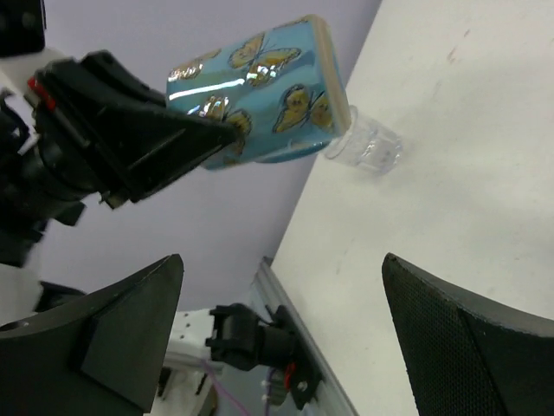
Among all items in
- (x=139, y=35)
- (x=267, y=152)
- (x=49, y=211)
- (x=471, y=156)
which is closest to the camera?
(x=267, y=152)

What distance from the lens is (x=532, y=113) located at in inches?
12.79

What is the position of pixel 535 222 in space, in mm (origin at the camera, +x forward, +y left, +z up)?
(291, -218, -8)

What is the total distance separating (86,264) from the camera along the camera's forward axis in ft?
2.385

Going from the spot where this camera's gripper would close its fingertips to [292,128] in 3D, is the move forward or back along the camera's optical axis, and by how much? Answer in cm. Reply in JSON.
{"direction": "forward", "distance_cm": 7.1}

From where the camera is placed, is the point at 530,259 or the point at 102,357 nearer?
the point at 102,357

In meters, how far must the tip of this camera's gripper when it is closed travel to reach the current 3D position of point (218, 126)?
0.107

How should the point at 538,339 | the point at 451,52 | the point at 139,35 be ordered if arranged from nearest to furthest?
the point at 538,339 → the point at 451,52 → the point at 139,35

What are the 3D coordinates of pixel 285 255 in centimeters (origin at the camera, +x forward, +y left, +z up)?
(75.3, -0.3, -9.2)

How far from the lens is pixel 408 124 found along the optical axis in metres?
0.498

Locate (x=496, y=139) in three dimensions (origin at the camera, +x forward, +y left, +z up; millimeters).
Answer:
(353, -222, 78)

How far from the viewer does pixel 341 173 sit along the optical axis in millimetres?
637

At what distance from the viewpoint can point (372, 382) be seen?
40.3 cm

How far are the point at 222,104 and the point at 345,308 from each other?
370 mm

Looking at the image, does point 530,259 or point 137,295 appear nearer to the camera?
point 137,295

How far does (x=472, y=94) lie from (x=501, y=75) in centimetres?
3.6

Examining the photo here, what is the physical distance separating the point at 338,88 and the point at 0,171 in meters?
0.258

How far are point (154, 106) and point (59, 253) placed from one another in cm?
64.1

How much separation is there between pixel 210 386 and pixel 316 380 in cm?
49.7

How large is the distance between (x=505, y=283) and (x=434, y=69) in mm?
325

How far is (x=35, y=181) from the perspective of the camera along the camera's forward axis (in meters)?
0.249

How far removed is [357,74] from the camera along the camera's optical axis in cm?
70.4

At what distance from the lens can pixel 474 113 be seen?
1.279 ft

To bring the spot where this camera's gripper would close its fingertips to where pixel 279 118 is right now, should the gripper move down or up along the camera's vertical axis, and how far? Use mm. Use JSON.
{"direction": "up", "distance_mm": 78}

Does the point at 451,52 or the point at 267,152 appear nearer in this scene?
the point at 267,152

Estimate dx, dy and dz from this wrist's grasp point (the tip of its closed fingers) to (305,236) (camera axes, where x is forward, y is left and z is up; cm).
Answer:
(54.4, -4.4, -2.8)

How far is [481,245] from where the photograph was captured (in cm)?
33.1
